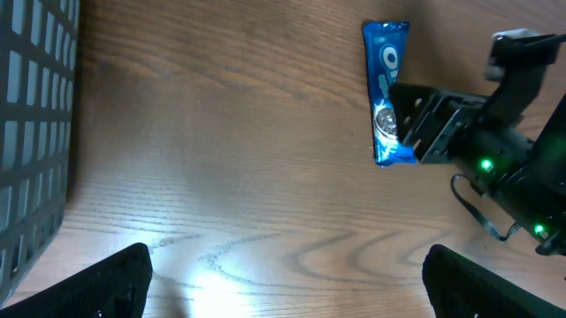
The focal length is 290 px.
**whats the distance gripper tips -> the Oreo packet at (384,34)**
38.7 centimetres

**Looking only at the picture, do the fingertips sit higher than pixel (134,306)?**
yes

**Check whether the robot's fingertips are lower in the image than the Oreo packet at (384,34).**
yes

